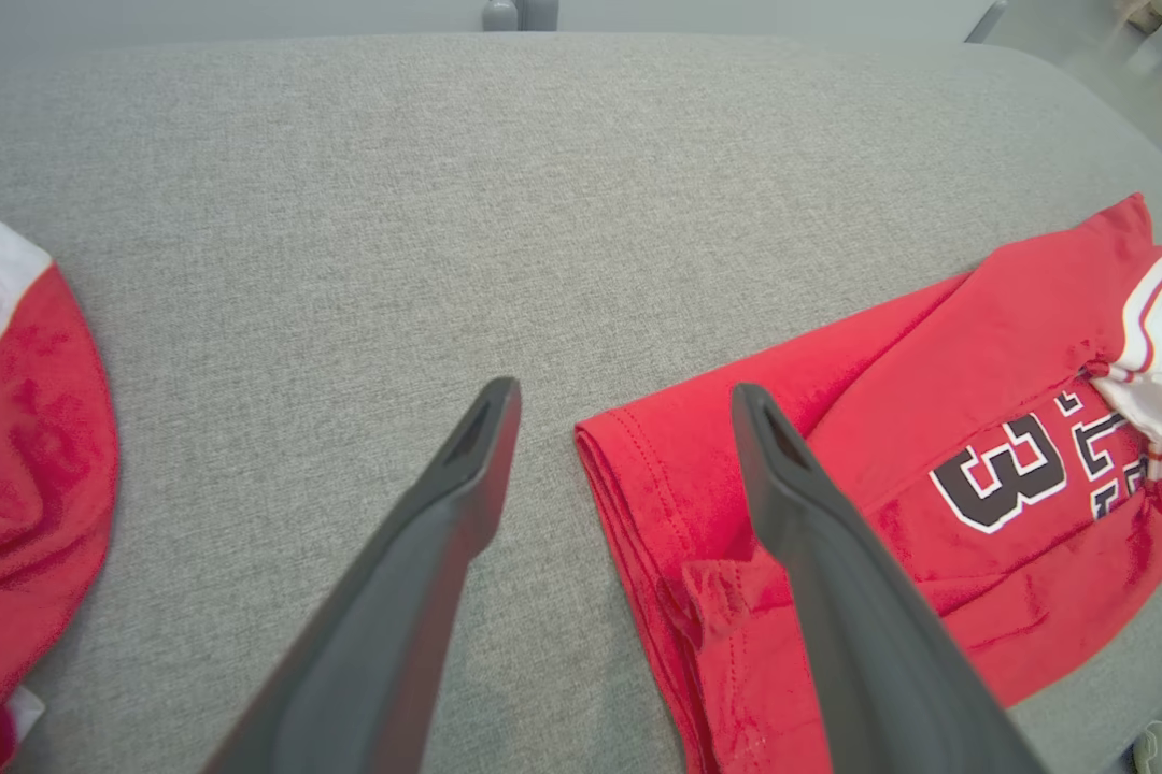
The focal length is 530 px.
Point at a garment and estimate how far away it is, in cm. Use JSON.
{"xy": [1037, 498], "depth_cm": 22.3}
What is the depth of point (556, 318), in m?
0.214
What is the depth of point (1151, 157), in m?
0.434
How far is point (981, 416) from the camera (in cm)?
22.5
